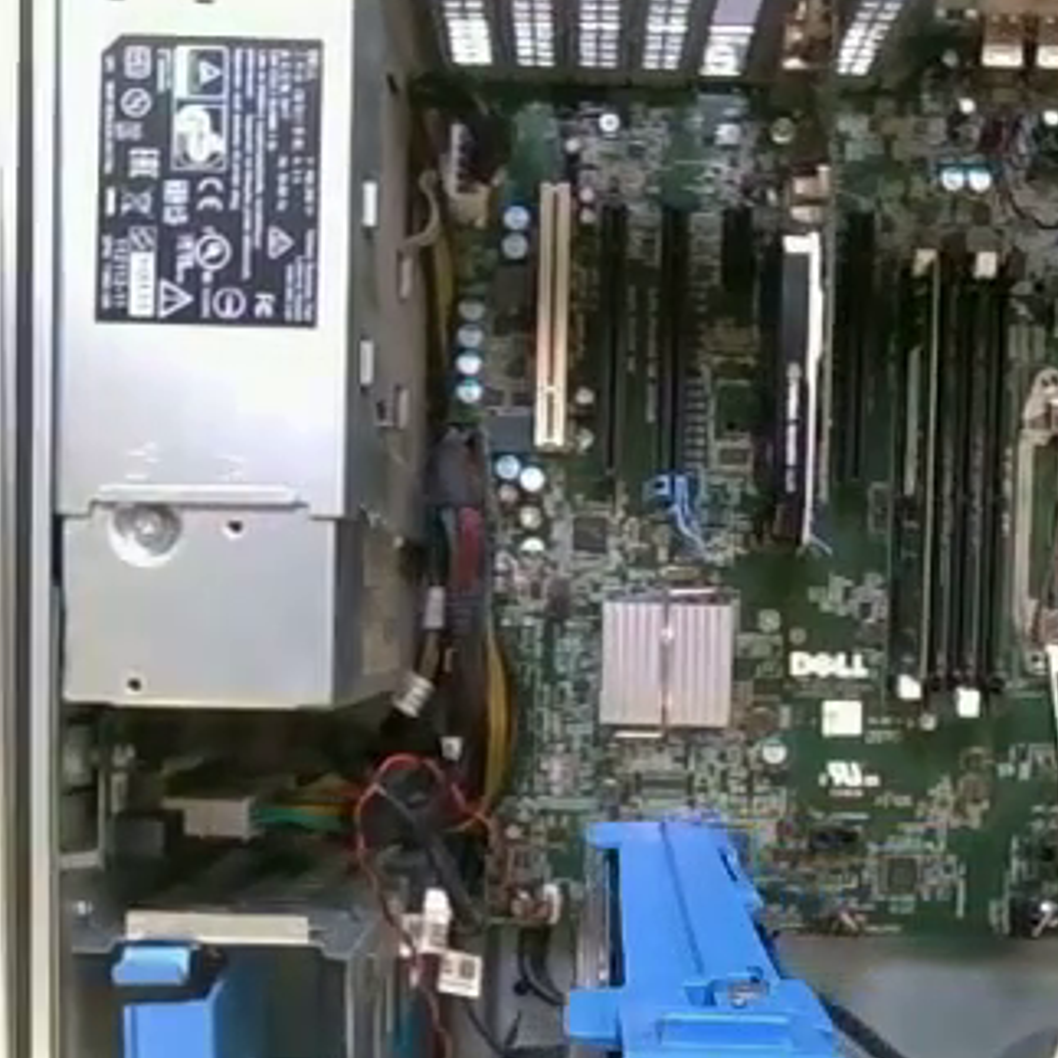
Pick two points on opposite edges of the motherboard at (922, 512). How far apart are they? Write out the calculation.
Physical size ≈ 29.5 cm
Edge pixels: (914, 930), (931, 68)
Size in pixels = √((931 − 914)² + (930 − 68)²) = 862 px
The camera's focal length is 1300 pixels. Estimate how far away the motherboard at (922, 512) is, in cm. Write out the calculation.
Depth = focal length × physical size ÷ size in pixels = 1300 × 29.5 ÷ 862 = 44.5 cm
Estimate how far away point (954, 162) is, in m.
0.435
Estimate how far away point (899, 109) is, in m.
0.438
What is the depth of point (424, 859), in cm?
39.6
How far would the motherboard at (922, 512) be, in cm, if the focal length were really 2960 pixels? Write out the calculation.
Depth = focal length × physical size ÷ size in pixels = 2960 × 29.5 ÷ 862 = 101.3 cm
